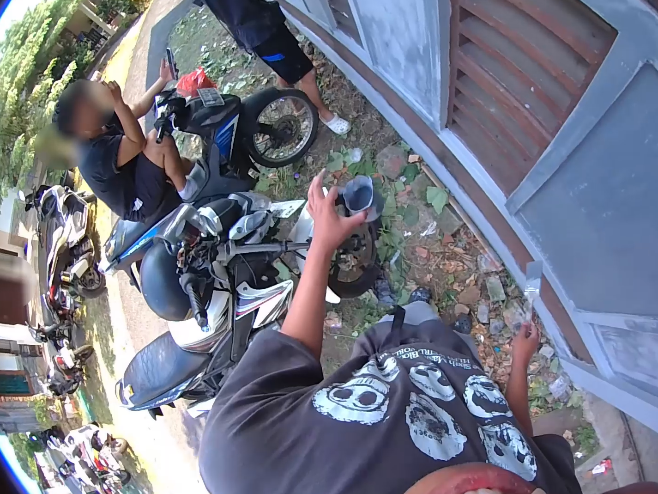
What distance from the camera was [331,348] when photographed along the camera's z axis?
1.634 meters

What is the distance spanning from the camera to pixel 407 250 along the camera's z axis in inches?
60.46

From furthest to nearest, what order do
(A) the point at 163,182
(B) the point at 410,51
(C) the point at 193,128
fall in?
1. (A) the point at 163,182
2. (C) the point at 193,128
3. (B) the point at 410,51

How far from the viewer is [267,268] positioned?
1.178 meters

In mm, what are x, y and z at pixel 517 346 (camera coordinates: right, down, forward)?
(461, 260, 566)

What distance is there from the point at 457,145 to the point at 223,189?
4.242 feet

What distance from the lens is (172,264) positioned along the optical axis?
782mm

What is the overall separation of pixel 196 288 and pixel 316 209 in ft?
1.259

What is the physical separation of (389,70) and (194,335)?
1.325 metres

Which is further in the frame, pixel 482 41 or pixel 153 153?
pixel 153 153

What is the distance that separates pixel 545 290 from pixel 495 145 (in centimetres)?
63.4

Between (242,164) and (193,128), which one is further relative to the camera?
(242,164)

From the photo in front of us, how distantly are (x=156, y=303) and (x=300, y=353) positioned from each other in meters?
0.583

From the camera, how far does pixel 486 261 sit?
1.281 meters

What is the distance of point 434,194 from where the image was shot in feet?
4.518

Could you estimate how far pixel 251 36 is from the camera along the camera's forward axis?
105.6cm

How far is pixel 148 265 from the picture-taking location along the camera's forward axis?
0.744 m

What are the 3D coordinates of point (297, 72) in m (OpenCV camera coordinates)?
(-0.210, -0.933, 1.326)

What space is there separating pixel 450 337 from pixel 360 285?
2.801ft

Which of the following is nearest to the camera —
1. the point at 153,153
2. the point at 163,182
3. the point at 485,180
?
the point at 485,180

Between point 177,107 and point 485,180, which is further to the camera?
point 177,107

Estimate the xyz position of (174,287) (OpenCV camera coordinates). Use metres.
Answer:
(-0.488, 0.128, 0.785)

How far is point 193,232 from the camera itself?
2.459ft
